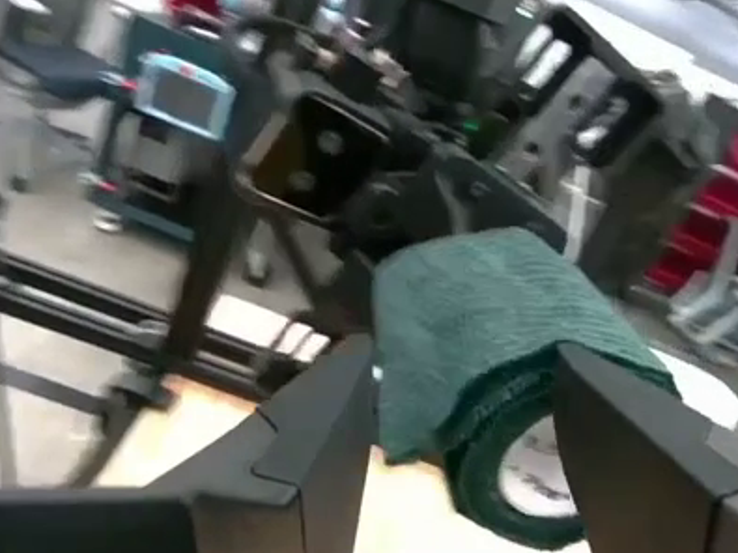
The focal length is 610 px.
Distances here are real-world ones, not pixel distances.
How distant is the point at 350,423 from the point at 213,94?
7.575 ft

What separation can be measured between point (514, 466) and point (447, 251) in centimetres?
5.3

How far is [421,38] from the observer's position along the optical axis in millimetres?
256

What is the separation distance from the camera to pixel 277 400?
7.8 cm

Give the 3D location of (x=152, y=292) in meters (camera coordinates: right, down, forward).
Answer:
(-0.767, 0.055, 2.199)

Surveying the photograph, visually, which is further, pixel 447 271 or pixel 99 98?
pixel 99 98

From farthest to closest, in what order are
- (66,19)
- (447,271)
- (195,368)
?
(66,19) → (195,368) → (447,271)

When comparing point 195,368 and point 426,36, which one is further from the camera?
point 195,368

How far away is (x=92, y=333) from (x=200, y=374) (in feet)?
0.366

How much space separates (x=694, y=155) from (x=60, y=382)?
1.711 m

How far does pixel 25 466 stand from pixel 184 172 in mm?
1385

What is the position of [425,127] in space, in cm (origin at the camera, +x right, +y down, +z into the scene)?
(2.1, -5.4, 21.8)

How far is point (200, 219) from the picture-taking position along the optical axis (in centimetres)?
55.5

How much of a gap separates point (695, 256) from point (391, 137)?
451.5cm

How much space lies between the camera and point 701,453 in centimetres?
6.5

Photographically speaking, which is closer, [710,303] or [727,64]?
[710,303]

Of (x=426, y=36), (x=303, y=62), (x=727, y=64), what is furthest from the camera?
(x=727, y=64)

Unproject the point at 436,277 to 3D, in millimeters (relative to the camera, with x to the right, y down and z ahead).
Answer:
(16, 0, 141)

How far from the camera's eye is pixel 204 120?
2.269 metres

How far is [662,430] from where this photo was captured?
7.0 centimetres

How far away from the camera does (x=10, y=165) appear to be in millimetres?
2619

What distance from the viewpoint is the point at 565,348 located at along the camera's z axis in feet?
0.329

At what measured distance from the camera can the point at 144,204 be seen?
2496 millimetres
